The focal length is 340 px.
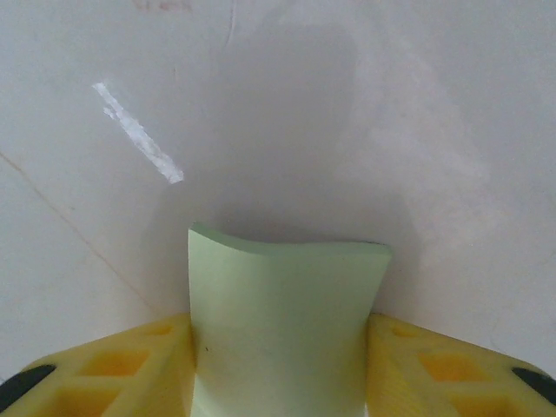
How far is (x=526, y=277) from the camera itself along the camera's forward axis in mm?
86

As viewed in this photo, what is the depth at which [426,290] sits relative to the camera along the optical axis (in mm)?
88

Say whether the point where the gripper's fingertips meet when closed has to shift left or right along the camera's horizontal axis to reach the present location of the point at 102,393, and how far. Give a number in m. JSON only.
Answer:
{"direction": "left", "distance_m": 0.031}

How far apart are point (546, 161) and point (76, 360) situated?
109 millimetres

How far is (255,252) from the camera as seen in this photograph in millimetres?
73

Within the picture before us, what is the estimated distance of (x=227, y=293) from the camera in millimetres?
76

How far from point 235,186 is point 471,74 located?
0.056m

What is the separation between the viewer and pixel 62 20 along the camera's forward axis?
0.068 meters

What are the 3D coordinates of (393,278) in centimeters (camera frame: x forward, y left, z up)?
(8.7, -3.0, -1.8)

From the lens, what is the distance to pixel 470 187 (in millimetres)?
79

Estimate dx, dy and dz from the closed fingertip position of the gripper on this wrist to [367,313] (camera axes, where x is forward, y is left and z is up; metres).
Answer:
(-0.009, -0.022, 0.007)

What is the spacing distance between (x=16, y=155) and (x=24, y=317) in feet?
0.150

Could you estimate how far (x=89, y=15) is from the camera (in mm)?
68

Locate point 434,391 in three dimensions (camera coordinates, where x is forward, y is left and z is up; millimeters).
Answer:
(57, -27, -31)

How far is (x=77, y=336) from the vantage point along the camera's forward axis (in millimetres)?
95

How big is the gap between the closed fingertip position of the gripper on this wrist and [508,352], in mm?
64

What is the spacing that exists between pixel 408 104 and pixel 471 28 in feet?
0.060

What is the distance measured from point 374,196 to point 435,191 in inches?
0.56

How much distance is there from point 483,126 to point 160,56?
7.1 centimetres

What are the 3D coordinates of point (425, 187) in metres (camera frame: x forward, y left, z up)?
(0.079, -0.034, 0.005)

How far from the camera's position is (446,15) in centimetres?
6.7
